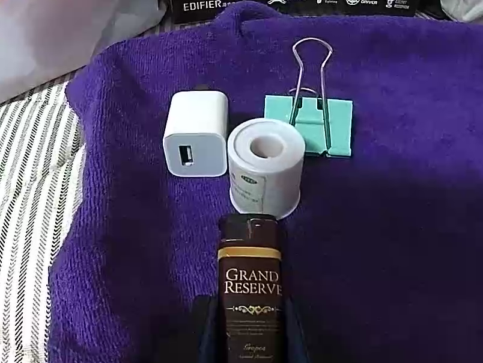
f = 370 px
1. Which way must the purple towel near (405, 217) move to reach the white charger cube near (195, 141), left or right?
left
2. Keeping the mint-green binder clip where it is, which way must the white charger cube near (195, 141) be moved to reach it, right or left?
right
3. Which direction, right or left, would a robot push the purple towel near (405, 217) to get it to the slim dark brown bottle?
left
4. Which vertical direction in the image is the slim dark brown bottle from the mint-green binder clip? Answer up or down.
down
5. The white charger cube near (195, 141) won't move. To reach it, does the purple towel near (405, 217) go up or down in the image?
up
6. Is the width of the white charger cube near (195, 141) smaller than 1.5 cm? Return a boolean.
false
